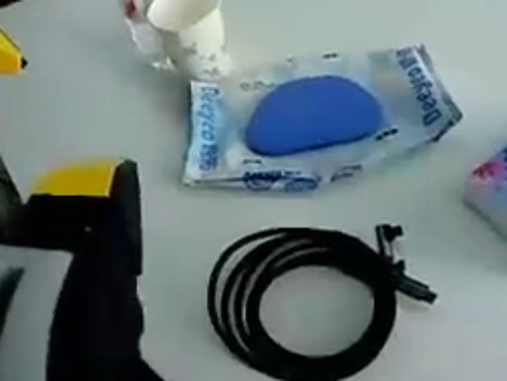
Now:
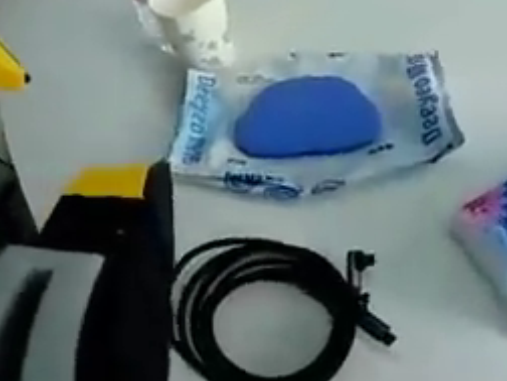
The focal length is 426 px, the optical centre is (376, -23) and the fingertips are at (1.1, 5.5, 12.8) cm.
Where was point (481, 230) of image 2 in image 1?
[493, 190]
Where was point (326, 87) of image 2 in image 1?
[326, 85]
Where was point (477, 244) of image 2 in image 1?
[490, 204]
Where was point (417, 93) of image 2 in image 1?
[411, 82]
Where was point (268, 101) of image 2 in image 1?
[273, 104]
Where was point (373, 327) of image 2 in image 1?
[412, 289]
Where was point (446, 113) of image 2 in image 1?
[442, 96]
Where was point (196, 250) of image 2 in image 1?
[235, 245]
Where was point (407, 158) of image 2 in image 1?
[413, 139]
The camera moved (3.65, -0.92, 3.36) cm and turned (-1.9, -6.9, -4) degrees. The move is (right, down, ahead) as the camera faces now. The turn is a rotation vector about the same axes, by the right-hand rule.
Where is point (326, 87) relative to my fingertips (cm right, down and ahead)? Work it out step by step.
In image 1: (326, 85)
Lens distortion: small
With the camera's turn undone = (326, 85) rotated by (1.9, 6.9, 4) degrees = (371, 67)
Parallax in x = 371 - 326 = 45 px
Pixels from centre = 371 - 376 = -5 px
Depth = (focal length * move right - pixels from centre * move ahead) / parallax = (426 * 3.65 - (-5) * 3.36) / 45 = (1554.9 - (-16.8)) / 45 = 1571.7 / 45 = 34.9 cm
Right of the camera ~ -4.2 cm
Down from the camera ~ 9.3 cm
From the fingertips = (right, down, depth) - fingertips = (-4.2, 9.3, 34.9) - (1.1, 5.5, 12.8) = (-5.3, 3.8, 22.1) cm
Between the fingers? no
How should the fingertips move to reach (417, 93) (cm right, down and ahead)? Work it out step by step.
In image 1: (411, 82)
Lens distortion: small
With the camera's turn undone = (411, 82) rotated by (1.9, 6.9, 4) degrees = (456, 73)
Parallax in x = 456 - 417 = 39 px
Pixels from centre = 456 - 376 = 80 px
Depth = (focal length * move right - pixels from centre * move ahead) / parallax = (426 * 3.65 - 80 * 3.36) / 39 = (1554.9 - 268.8) / 39 = 1286.1 / 39 = 33.0 cm
Right of the camera ~ 3.2 cm
Down from the camera ~ 9.3 cm
From the fingertips = (right, down, depth) - fingertips = (3.2, 9.3, 33.0) - (1.1, 5.5, 12.8) = (2.1, 3.8, 20.2) cm
Between the fingers? no
